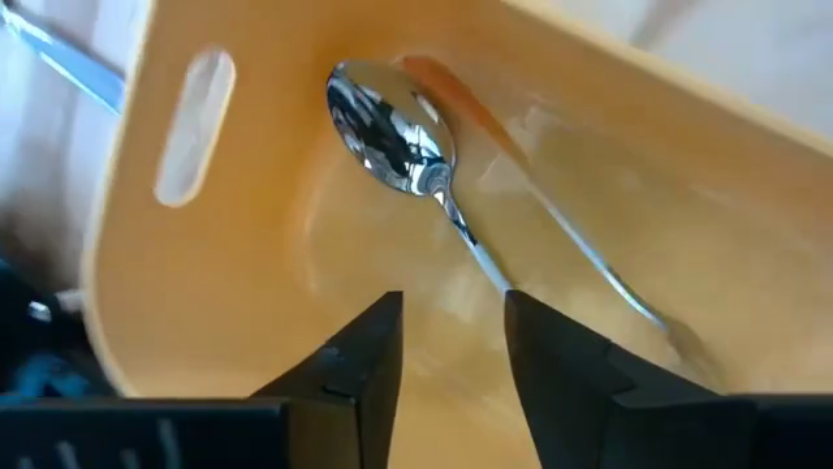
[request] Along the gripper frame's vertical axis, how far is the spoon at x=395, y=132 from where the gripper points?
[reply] 41 mm up
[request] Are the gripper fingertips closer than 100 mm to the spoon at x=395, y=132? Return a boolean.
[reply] True
